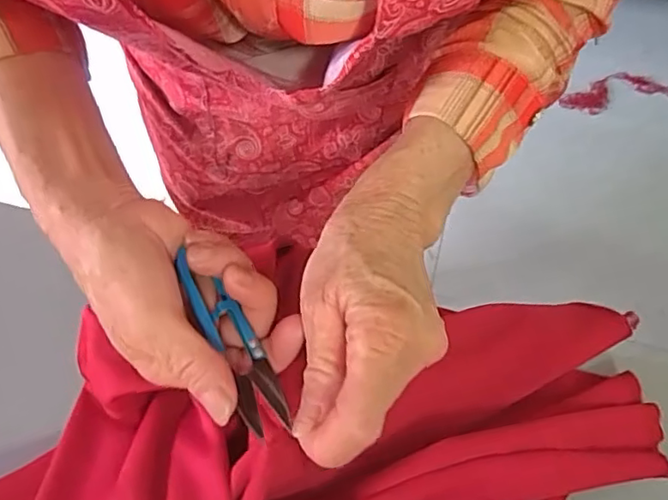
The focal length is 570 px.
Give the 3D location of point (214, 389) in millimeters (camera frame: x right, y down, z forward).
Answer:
(-50, 59, 237)

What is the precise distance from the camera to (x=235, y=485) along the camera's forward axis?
0.823 ft

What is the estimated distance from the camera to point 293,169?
0.547m

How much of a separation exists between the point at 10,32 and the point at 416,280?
0.239m

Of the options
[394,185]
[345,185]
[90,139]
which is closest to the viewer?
[394,185]

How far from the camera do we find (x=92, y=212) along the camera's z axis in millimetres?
254

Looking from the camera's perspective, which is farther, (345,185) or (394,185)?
(345,185)

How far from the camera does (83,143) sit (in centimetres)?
28.2

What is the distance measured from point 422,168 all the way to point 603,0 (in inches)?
4.87

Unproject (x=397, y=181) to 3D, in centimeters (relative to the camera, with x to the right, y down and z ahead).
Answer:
(2.9, -3.1, 26.1)

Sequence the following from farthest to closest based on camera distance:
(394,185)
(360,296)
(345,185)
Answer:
(345,185)
(394,185)
(360,296)

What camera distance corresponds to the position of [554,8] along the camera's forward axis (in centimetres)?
27.6

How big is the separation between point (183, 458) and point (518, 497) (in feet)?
0.531

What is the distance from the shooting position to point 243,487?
25.1 cm

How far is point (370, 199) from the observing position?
25.8 centimetres

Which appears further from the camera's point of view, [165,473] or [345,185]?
[345,185]

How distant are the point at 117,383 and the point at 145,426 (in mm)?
26

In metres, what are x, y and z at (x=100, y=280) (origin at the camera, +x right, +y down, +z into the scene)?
(-0.098, 0.013, 0.239)

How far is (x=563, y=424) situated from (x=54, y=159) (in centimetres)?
28.7

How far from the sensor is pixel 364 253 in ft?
0.773

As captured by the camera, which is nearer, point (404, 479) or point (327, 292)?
point (327, 292)

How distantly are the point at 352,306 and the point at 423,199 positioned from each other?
0.069 meters

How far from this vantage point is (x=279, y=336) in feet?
0.848
